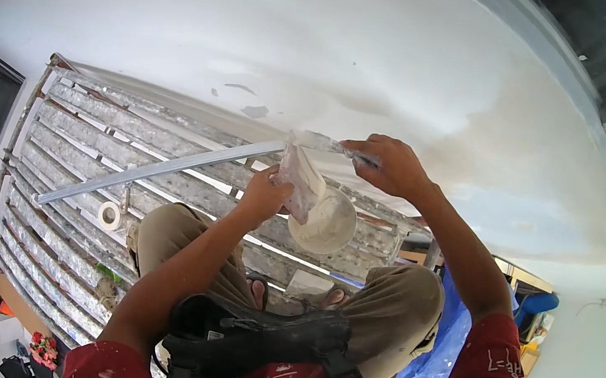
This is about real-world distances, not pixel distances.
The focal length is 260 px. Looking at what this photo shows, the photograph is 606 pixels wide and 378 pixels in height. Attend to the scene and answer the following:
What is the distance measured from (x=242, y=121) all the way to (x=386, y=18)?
0.631 meters

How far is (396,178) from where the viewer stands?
1.176ft

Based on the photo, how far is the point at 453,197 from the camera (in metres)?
0.706

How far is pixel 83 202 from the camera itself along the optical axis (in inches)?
24.45

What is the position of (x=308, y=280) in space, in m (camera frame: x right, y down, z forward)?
(0.018, 0.247, 0.658)

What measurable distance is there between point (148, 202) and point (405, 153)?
0.680 meters

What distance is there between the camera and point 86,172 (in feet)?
2.085

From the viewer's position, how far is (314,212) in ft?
2.264

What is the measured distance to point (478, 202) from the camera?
684mm

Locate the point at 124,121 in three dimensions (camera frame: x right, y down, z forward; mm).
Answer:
(-578, -224, 661)

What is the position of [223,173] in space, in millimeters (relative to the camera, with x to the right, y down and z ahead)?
(-217, -42, 674)

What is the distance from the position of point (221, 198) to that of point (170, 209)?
0.344 meters

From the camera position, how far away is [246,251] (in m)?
0.659

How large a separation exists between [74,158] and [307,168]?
81.5cm

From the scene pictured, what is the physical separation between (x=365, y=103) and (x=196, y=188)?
1.630 ft

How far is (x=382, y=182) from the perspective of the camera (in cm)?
37.2

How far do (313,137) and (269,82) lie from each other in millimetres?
233

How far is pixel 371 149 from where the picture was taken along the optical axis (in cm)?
38.5
